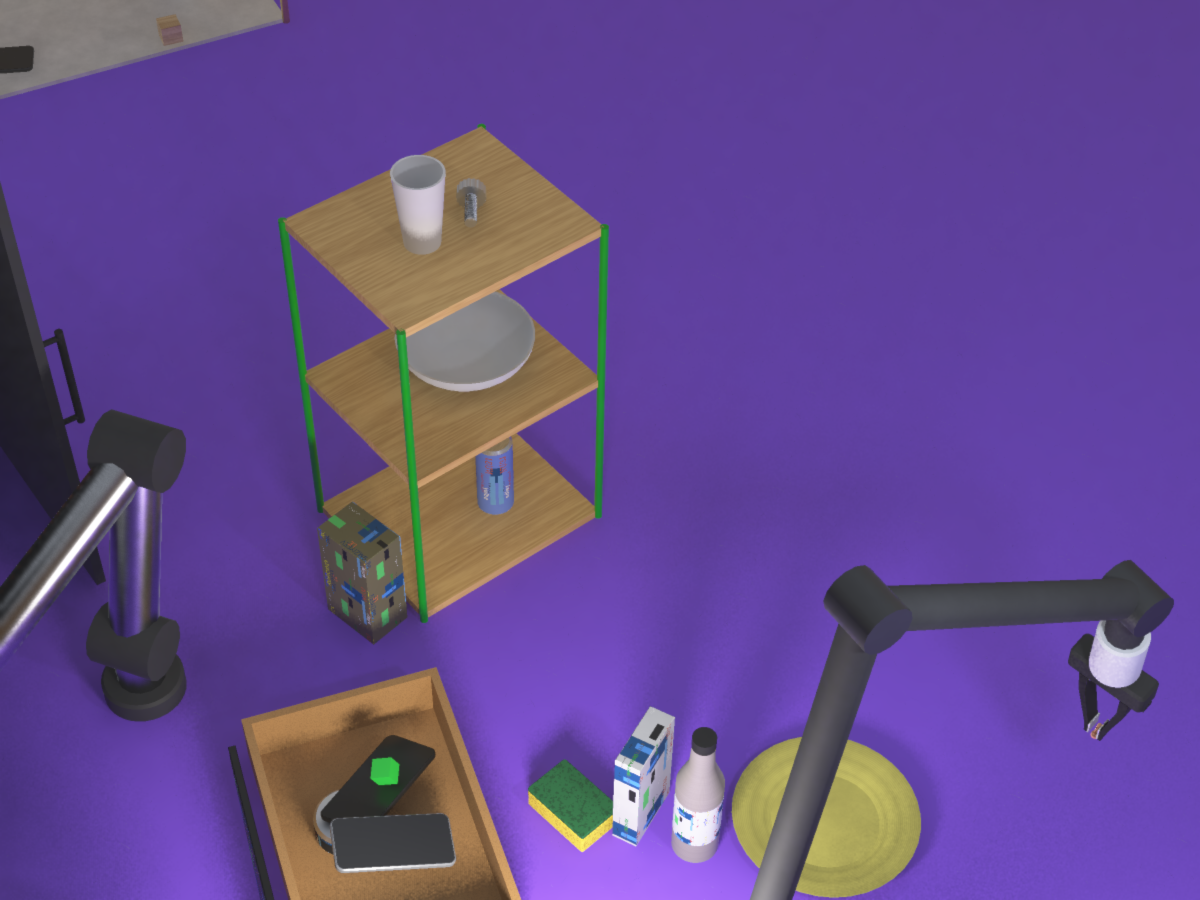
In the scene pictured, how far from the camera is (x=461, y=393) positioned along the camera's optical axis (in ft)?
8.657

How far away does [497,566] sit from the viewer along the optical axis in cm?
278.2

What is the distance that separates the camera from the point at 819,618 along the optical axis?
2.743 metres

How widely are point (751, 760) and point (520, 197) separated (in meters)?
0.792

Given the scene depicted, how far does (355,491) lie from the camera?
2.875 m

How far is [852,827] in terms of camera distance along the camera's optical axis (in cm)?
250.7

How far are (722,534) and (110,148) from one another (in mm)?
1352

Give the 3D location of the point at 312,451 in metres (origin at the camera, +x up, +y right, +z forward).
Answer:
(-0.002, -0.405, 2.767)

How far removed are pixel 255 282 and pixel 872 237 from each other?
3.368ft

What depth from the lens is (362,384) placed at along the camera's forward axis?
2.647m

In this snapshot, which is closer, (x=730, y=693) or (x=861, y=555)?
(x=730, y=693)

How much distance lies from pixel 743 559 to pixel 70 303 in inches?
46.40

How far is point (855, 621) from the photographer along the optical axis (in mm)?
1697

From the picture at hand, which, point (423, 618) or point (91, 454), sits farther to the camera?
point (423, 618)

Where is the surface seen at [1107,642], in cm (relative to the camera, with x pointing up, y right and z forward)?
(-20.0, 52.6, 203.9)

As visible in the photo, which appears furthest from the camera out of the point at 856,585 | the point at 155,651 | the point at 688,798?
the point at 155,651

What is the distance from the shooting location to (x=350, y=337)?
10.222 ft
